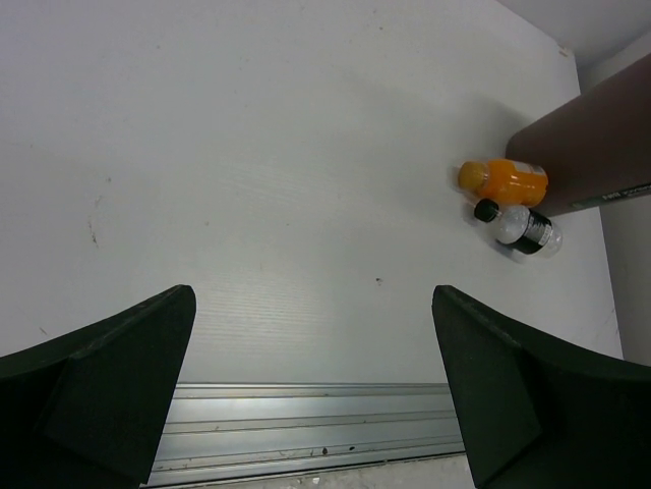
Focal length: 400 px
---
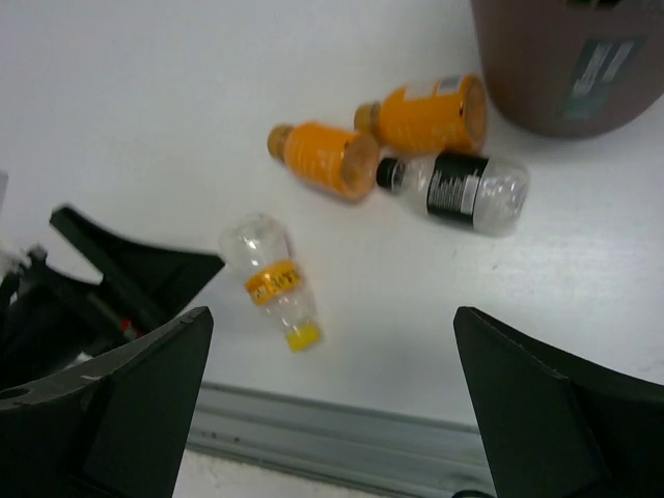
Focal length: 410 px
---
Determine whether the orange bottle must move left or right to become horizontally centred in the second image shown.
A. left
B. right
A.
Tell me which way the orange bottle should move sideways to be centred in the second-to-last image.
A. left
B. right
A.
